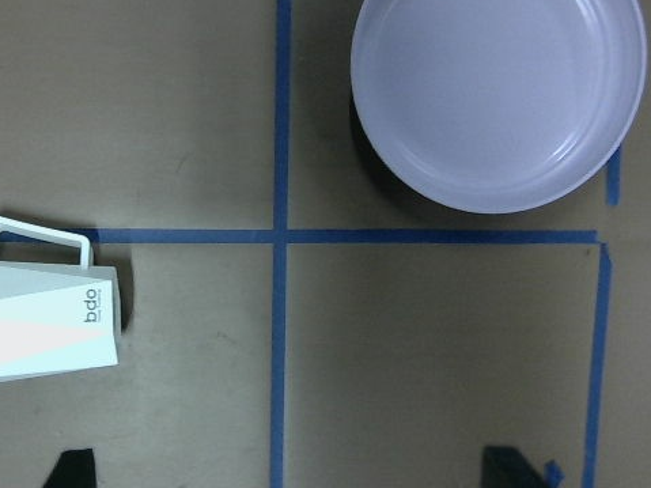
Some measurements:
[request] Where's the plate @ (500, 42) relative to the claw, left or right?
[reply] right
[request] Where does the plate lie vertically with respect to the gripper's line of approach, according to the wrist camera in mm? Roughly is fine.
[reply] up 156
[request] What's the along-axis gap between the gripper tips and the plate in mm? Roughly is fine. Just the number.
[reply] 290
